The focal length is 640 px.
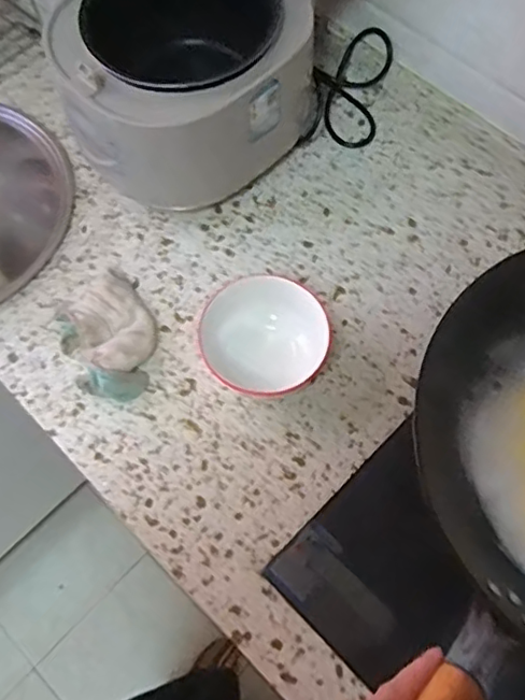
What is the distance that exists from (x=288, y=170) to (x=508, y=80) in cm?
26.2

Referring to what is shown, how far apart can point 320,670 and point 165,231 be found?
482 millimetres

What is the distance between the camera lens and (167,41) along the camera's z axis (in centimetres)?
73.6

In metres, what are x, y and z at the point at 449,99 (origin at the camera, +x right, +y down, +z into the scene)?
(0.223, -0.300, 0.762)

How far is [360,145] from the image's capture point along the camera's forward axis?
0.80 metres

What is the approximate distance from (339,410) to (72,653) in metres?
0.94

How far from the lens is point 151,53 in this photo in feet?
2.41

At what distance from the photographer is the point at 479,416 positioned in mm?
547

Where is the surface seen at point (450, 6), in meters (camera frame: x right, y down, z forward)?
(0.206, -0.376, 0.695)

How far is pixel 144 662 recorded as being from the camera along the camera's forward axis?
4.228 feet

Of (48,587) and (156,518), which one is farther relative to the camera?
(48,587)

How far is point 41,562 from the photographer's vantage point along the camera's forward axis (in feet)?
4.38

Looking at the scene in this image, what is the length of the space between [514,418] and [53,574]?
3.570 ft

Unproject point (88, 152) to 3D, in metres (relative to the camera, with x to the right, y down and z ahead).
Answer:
(-0.216, -0.246, 0.796)

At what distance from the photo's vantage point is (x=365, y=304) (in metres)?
0.71

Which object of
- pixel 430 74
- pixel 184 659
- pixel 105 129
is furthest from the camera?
pixel 184 659

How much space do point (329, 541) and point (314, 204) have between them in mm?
386

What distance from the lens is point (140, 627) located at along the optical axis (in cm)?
131.7

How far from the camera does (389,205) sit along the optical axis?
757 millimetres

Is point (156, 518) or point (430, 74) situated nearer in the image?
point (156, 518)

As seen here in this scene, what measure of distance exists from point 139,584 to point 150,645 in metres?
0.12

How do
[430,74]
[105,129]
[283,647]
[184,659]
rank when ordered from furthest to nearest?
[184,659]
[430,74]
[105,129]
[283,647]

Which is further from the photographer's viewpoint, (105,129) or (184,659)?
(184,659)
